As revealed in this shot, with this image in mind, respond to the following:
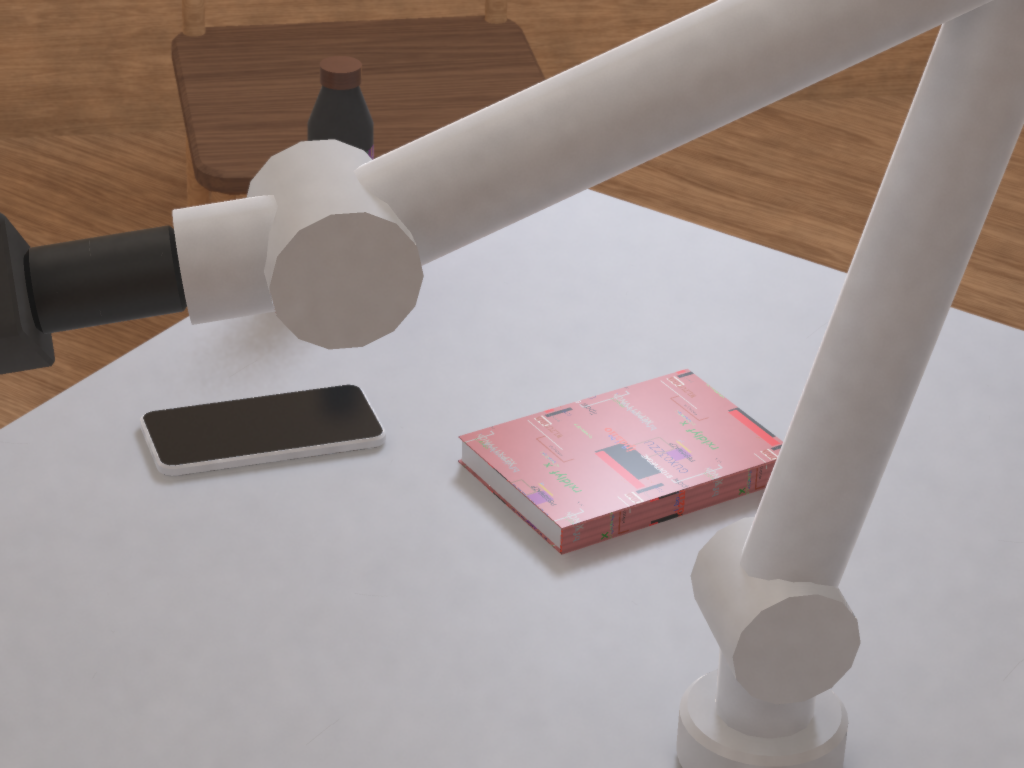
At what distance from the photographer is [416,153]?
127.8 centimetres

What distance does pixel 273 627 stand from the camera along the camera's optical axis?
164.0 centimetres

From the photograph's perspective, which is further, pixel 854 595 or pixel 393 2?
pixel 393 2

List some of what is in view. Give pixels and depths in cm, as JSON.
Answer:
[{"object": "book", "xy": [622, 459], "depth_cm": 177.9}]

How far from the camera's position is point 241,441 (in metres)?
1.803

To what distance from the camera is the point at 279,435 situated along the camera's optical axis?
5.942ft

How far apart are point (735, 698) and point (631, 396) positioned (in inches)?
15.07

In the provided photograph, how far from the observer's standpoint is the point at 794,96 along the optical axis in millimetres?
4431

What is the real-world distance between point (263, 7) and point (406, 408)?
2417 millimetres

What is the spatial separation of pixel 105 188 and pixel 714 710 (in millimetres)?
2694

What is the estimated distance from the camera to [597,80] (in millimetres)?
1281

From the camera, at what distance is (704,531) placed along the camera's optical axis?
1.745 metres

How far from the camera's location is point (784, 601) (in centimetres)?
144.6

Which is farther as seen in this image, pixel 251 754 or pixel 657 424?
pixel 657 424

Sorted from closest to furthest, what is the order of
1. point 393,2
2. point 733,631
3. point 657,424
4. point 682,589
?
point 733,631
point 682,589
point 657,424
point 393,2

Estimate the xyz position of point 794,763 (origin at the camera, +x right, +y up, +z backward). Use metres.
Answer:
(0.152, -0.204, -1.494)

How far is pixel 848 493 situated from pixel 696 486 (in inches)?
12.84

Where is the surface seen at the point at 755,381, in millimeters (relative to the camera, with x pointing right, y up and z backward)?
(167, 2, -1909)
